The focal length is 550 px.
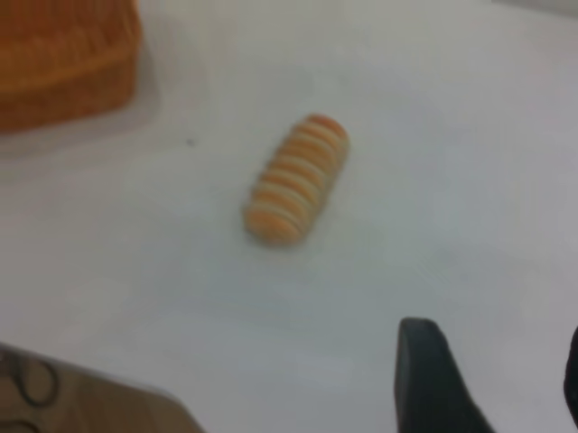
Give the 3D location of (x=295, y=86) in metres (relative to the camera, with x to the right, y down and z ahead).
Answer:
(0.013, -0.151, 0.614)

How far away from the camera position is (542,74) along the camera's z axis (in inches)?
24.87

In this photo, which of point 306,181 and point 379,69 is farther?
point 379,69

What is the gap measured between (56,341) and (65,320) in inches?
0.72

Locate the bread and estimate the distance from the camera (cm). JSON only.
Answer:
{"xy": [296, 179], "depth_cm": 48.9}

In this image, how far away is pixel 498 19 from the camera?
684 mm

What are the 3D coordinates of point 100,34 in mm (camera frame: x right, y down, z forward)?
(-197, -200, 593)

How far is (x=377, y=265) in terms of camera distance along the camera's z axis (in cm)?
49.4

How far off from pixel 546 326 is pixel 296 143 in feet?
0.88

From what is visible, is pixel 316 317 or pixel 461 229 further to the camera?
pixel 461 229

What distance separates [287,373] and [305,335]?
0.115 ft

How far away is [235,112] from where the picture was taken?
59.1cm

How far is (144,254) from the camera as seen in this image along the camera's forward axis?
0.49 m

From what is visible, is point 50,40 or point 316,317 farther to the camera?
point 50,40

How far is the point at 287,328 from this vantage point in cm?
46.0

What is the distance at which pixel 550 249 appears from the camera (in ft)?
1.66

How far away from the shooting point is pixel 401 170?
0.55 m

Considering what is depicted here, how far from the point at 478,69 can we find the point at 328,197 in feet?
0.84
